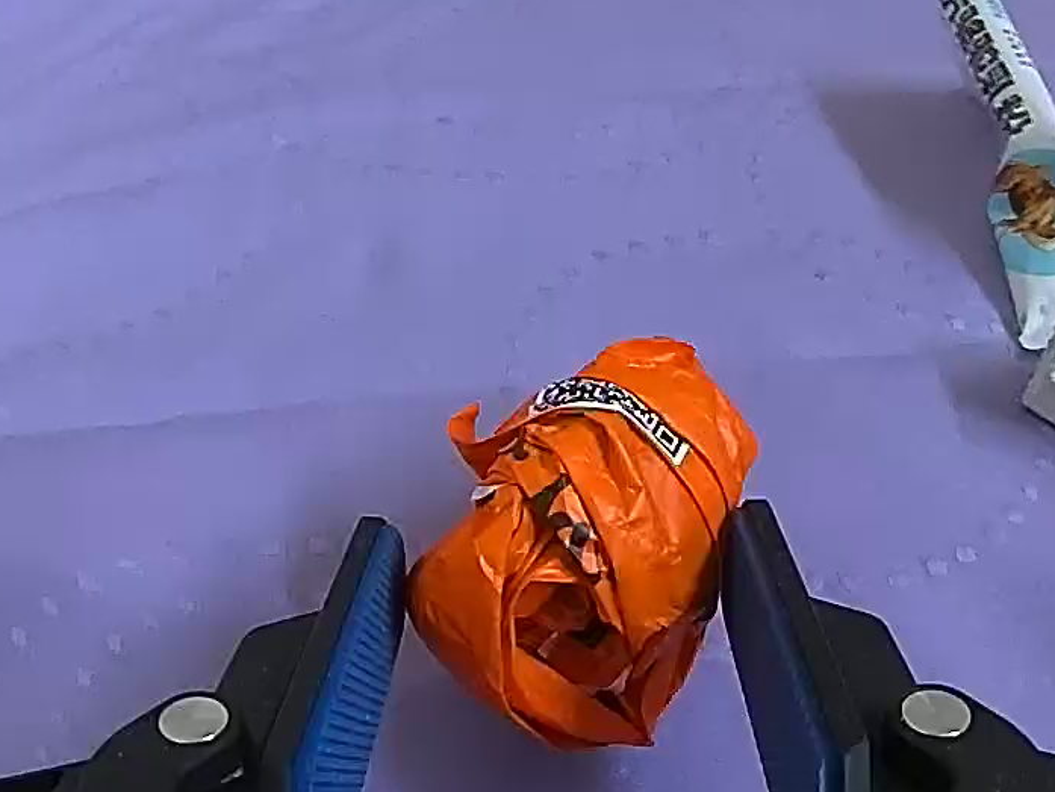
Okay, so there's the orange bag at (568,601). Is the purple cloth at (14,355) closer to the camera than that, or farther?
farther

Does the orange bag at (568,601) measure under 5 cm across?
Yes.

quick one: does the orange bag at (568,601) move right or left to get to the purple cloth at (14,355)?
left

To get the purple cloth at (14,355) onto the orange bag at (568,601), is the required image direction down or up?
down

